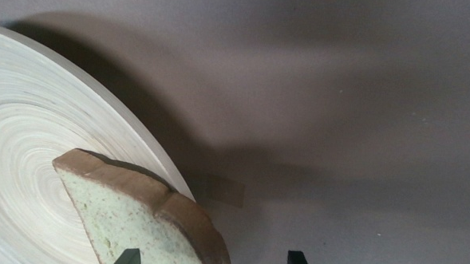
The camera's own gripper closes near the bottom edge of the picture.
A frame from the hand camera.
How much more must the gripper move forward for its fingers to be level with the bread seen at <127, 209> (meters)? around 0.023 m
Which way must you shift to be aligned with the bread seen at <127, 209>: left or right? left
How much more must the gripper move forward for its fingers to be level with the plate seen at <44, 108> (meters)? around 0.069 m
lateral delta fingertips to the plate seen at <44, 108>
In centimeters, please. 12.8 cm to the left
